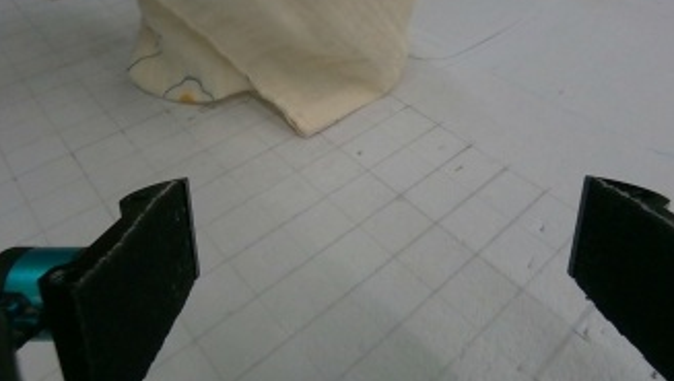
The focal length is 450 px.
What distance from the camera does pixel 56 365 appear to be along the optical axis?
13.5 centimetres

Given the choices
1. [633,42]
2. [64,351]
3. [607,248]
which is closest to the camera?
[64,351]

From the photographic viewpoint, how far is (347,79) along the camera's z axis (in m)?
0.23

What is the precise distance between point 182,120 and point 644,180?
21.0cm

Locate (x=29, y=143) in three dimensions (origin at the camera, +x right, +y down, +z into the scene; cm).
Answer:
(-14.3, -2.2, 20.7)

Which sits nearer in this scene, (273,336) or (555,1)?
(273,336)

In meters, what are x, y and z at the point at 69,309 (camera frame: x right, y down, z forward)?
(-0.036, 0.016, 0.060)

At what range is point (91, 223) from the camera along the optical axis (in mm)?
174

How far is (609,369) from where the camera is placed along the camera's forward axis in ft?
0.44

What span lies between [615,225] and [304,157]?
0.439 ft

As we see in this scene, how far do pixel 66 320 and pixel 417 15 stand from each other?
28.3 centimetres

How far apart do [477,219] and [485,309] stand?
3.9 cm

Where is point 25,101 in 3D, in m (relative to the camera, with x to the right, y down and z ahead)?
(-0.161, -0.046, 0.229)

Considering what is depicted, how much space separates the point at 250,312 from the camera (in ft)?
0.49

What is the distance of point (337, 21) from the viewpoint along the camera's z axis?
0.20 metres

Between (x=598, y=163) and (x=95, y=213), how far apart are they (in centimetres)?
21.4

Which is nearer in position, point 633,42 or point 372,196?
point 372,196

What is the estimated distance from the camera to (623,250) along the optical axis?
0.08 metres

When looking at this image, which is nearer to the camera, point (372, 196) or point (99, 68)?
point (372, 196)

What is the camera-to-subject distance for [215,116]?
0.22m

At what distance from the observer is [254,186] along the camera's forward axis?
18.7 cm

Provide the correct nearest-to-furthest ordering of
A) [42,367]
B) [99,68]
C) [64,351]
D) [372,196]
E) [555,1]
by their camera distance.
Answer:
[64,351], [42,367], [372,196], [99,68], [555,1]

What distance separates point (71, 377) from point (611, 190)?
0.319ft
